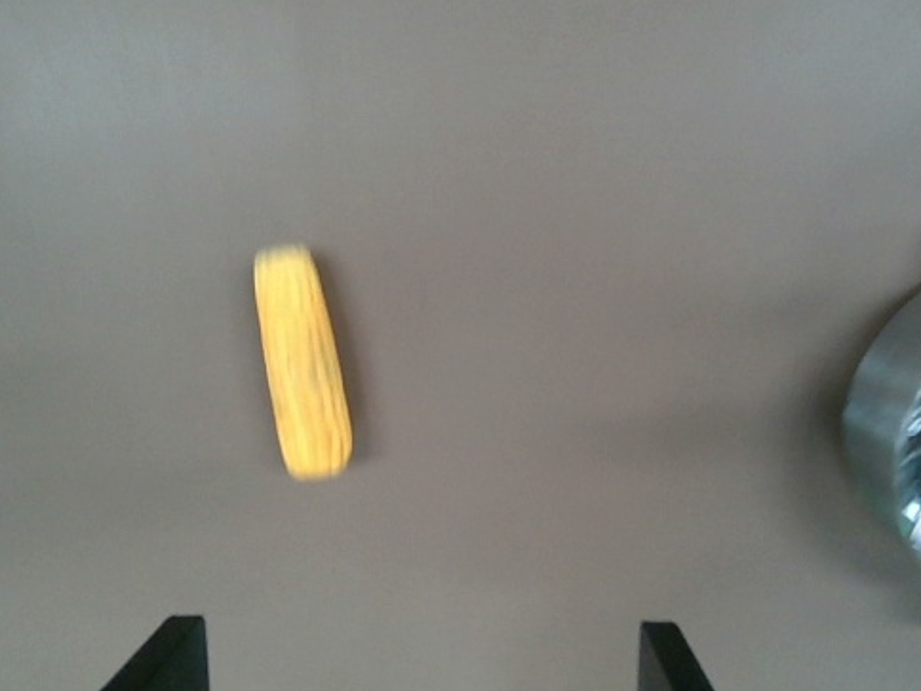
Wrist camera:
how far forward must the claw go to be level with the corn at (293,320)
Answer in inches. Use a full sentence.
Along the tool axis, the corn at (293,320) sits beyond the tool tip by 12.7 in.
What would it take, sideways and vertically, for the arm to point at the corn at (293,320) (inches)? Use a full sentence.
You point straight at the corn at (293,320) after moving 4.2 in left and 2.2 in up.
